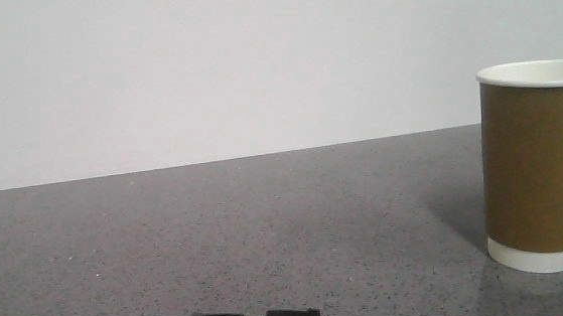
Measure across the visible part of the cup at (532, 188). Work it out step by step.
True span ≈ 14.7 cm
Endpoints: (532, 61), (532, 271)
Span in pixels = 271 - 61 = 210 px
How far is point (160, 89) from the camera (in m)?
0.66
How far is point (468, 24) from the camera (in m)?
0.67
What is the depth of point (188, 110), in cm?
67.8
